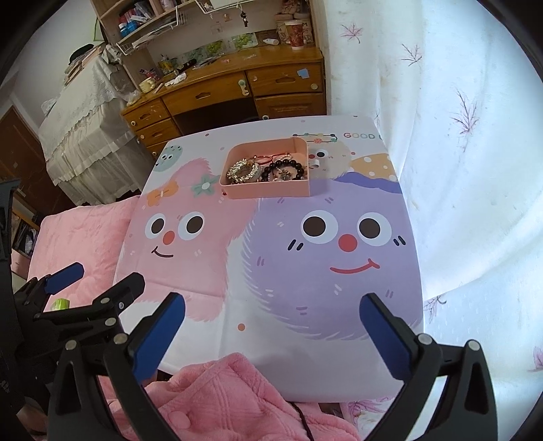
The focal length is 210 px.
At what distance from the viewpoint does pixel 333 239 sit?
34.6 centimetres

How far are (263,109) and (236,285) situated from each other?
900 mm

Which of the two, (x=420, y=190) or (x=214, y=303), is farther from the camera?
(x=214, y=303)

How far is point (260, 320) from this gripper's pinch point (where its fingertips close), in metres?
0.207

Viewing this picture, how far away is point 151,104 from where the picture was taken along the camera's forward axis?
0.849 metres

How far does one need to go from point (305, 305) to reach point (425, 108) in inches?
13.71

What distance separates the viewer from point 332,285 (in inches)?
12.29

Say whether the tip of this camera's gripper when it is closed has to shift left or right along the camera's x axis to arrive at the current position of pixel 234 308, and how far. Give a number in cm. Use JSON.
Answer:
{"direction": "left", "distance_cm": 6.4}

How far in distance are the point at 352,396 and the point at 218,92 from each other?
3.846 ft

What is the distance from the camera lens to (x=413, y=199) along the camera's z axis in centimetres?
30.2

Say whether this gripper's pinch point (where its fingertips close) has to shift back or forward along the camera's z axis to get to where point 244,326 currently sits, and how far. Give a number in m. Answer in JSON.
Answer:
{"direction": "forward", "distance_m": 0.180}

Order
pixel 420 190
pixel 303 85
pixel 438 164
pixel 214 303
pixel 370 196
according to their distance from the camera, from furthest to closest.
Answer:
pixel 303 85 → pixel 370 196 → pixel 214 303 → pixel 420 190 → pixel 438 164

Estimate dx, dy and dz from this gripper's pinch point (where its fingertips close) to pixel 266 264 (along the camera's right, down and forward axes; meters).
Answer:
(-0.012, 0.015, 0.221)

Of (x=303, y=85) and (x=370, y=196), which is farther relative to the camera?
(x=303, y=85)

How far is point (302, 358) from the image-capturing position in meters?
0.271

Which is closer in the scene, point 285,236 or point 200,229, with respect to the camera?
point 285,236

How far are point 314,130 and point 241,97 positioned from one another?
0.593 meters

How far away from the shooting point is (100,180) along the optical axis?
1.247 m

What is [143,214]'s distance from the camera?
473mm

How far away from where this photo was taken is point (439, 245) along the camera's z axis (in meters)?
0.225

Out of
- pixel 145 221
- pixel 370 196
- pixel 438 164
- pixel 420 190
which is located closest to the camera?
pixel 438 164

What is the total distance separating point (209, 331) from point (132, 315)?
19.9 cm

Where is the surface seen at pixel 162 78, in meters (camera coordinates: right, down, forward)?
(-0.744, -1.046, 0.958)

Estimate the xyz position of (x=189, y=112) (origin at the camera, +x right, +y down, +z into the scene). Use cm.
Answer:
(-50.1, -73.9, 103.2)

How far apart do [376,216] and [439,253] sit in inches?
5.75

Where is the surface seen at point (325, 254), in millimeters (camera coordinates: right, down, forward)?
(88, 34, 337)

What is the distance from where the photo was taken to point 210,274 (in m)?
0.361
